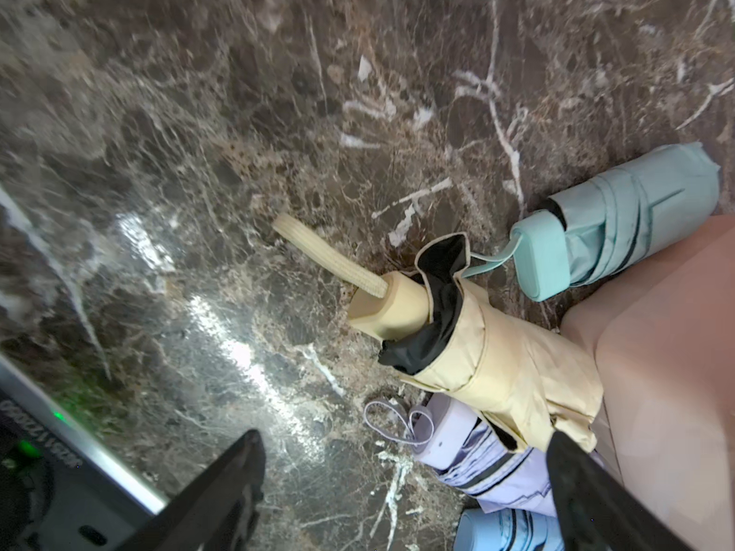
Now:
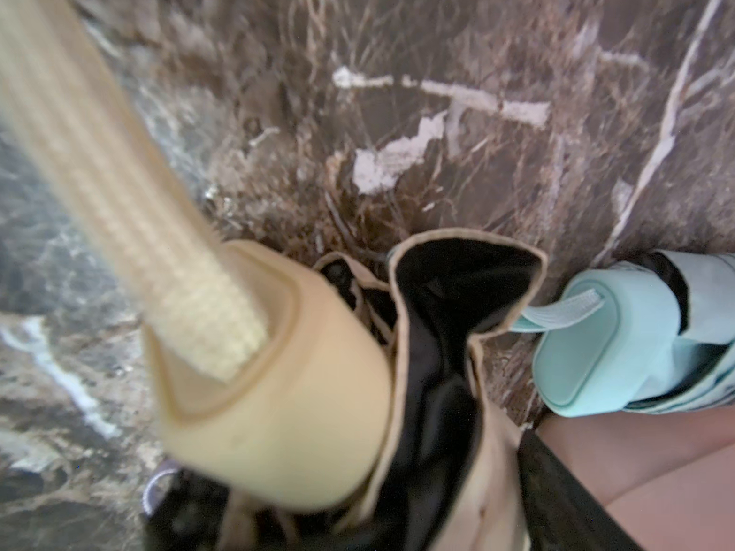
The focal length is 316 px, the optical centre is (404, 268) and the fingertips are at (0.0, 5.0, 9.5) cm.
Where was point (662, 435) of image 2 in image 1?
[626, 288]
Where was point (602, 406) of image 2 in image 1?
[558, 286]
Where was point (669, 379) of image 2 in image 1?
[590, 255]
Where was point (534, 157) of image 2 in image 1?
[455, 197]
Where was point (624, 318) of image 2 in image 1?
[531, 238]
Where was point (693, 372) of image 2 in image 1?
[598, 244]
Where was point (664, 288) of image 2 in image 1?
[548, 214]
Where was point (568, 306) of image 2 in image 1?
[508, 246]
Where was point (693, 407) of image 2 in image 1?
[620, 262]
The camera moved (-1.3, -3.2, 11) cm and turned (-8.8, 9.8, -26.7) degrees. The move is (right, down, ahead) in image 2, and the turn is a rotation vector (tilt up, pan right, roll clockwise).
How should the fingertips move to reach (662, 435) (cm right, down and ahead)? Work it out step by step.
In image 1: (626, 288)
Lens distortion: small
Without the rotation = (626, 288) rotated by (8.8, -9.8, 26.7) degrees = (534, 317)
Disparity in x = 534 - 662 = -128 px
Pixels from centre = 534 - 404 = 130 px
Depth = (focal length · move right - pixels from centre · move ahead) / disparity = (316 · (-1.3) - 130 · 11) / (-128) = (-410.8 - 1430) / (-128) = -1840.8 / (-128) = 14.4 cm
Right of the camera ≈ 11.8 cm
Down from the camera ≈ 7.2 cm
Offset = (right, down, depth) - fingertips = (11.8, 7.2, 14.4) - (0.0, 5.0, 9.5) = (11.8, 2.2, 4.9) cm
Between the fingers? no
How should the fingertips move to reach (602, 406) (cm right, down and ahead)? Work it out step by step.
In image 1: (558, 286)
Lens distortion: small
Without the rotation = (558, 286) rotated by (8.8, -9.8, 26.7) degrees = (484, 290)
Disparity in x = 484 - 602 = -118 px
Pixels from centre = 484 - 404 = 80 px
Depth = (focal length · move right - pixels from centre · move ahead) / disparity = (316 · (-1.3) - 80 · 11) / (-118) = (-410.8 - 880) / (-118) = -1290.8 / (-118) = 10.9 cm
Right of the camera ≈ 6.9 cm
Down from the camera ≈ 4.5 cm
Offset = (right, down, depth) - fingertips = (6.9, 4.5, 10.9) - (0.0, 5.0, 9.5) = (6.9, -0.5, 1.4) cm
Between the fingers? no
